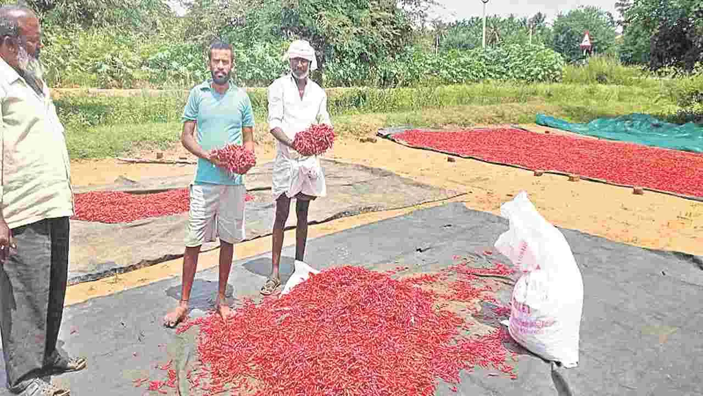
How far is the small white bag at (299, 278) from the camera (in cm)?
320.5
